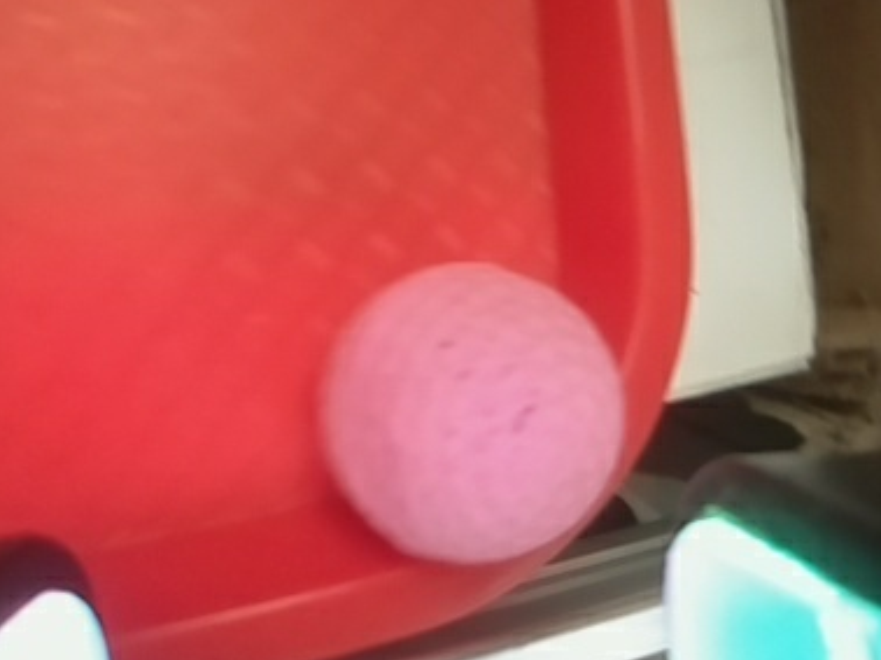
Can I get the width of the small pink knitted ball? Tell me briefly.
Something like 4.2 centimeters.
